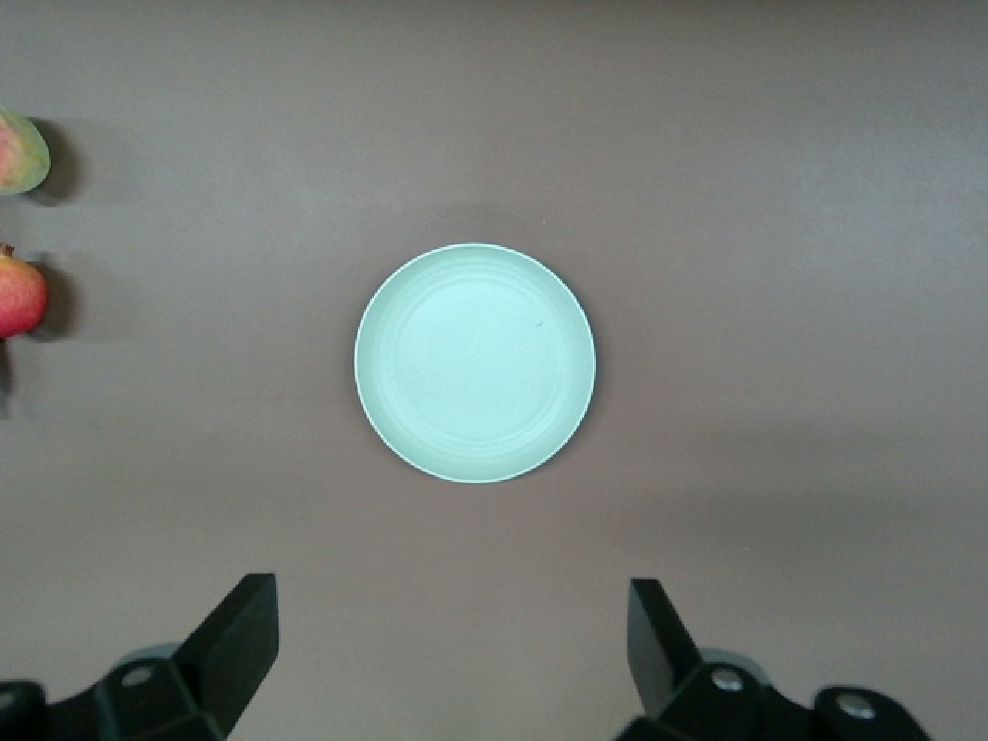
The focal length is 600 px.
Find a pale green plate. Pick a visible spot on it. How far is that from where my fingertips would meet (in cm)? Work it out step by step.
Where the fingertips would meet: pixel (458, 590), depth: about 16.4 cm
Pale green plate: pixel (474, 363), depth: about 57.8 cm
Forward = object depth - fingertip depth = 57.8 - 16.4 = 41.4 cm
Right of the fingertips: about -1.2 cm
Down from the fingertips: about -6.9 cm
Straight-line distance = sqrt(forward^2 + right^2 + down^2) = sqrt(41.4^2 + (-1.2)^2 + (-6.9)^2) = 42.0 cm
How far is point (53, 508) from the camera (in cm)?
63.6
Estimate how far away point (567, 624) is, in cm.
61.3
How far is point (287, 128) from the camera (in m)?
0.564
